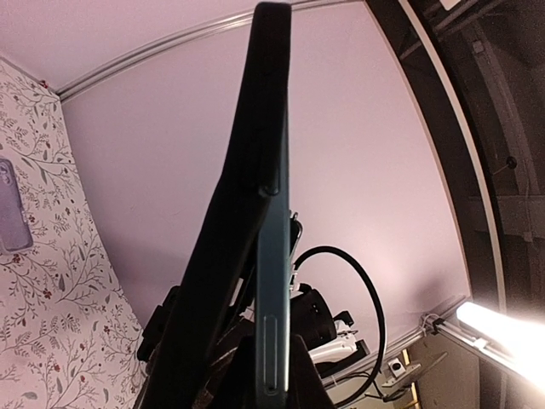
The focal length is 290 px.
**Question:** Less than 200 centimeters from the camera: is that where the point at (x=299, y=116) is?
**Answer:** yes

**Question:** Is the point at (x=213, y=137) less than 50 centimeters out from the lens?
**Answer:** no

**Question:** The point at (x=497, y=146) and the point at (x=42, y=108): distance (centimeters)? Roughly is fine. Tell me briefly.
**Answer:** Around 274 centimeters.

**Question:** Is the point at (x=329, y=219) more distant from the camera than 30 centimeters?
**Answer:** yes

**Question:** Give the depth of the point at (x=258, y=146) relative to the camera. Use centimeters. Roughly is fine. Tell me briefly.
**Answer:** Estimated at 7 centimeters.

**Question:** Using depth, how far is the point at (x=329, y=219) from the point at (x=129, y=193) (centimeters)? Roughly is fine. Tell me briefly.
**Answer:** It's about 50 centimeters.

**Question:** Which is nearer to the camera, would you say: the point at (x=42, y=108) or the point at (x=129, y=193)? Tell me briefly.
**Answer:** The point at (x=42, y=108) is in front.

